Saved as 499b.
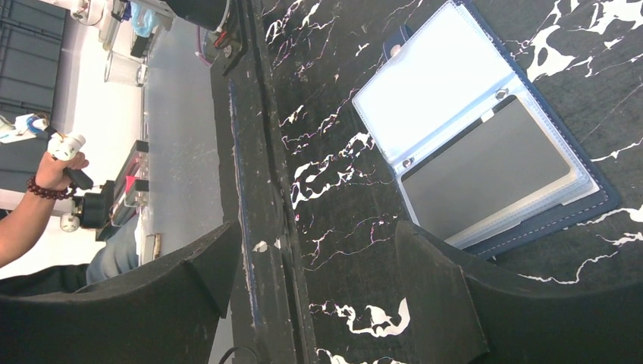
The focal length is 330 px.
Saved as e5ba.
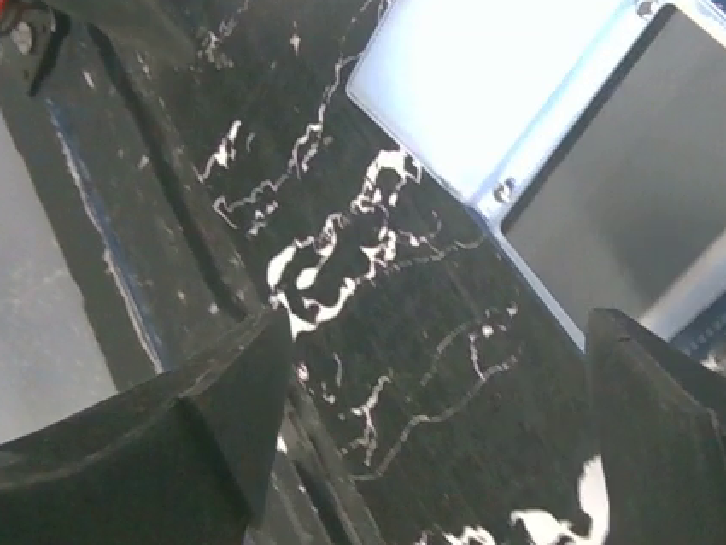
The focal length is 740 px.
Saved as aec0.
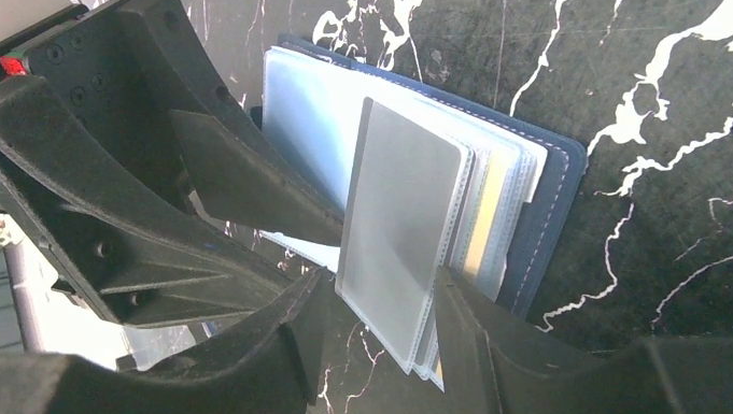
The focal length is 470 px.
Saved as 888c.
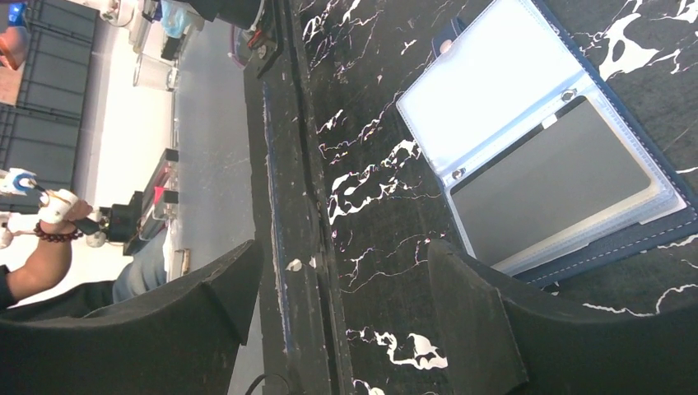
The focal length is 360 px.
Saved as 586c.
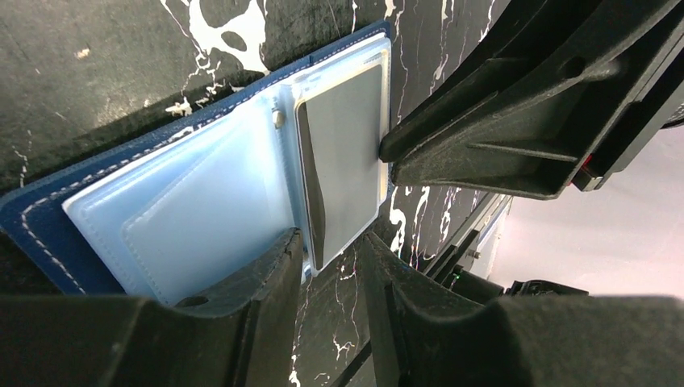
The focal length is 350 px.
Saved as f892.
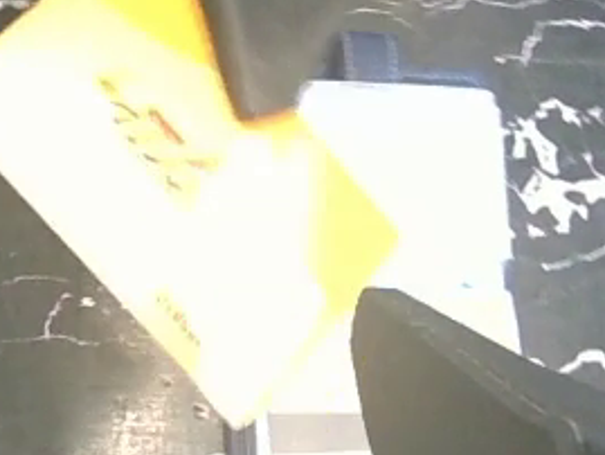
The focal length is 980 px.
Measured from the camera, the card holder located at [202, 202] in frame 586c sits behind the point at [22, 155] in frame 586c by 1 inch.
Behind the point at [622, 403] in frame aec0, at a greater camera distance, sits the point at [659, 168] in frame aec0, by 3 inches.
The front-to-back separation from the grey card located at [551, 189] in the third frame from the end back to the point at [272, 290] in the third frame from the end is 9 inches.
